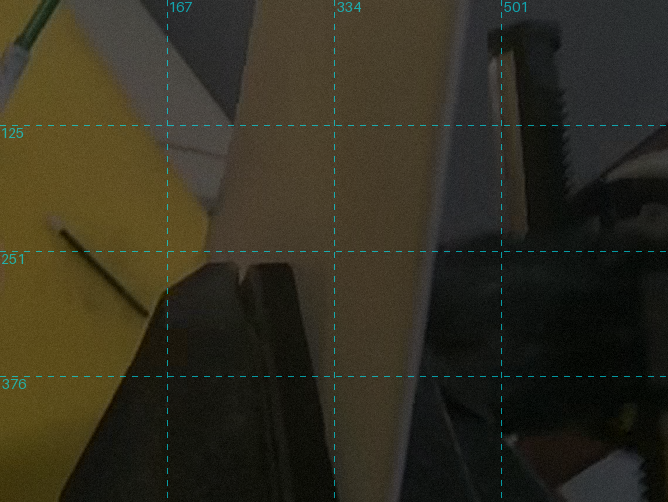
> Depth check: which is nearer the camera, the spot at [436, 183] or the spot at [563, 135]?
The spot at [436, 183].
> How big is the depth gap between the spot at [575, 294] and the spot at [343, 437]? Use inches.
3.6 inches.
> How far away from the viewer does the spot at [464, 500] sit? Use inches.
2.5 inches.
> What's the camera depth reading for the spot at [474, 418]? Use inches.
2.7 inches.
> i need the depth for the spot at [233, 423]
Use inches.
2.6 inches.
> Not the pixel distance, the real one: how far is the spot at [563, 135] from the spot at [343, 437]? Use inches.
5.2 inches.
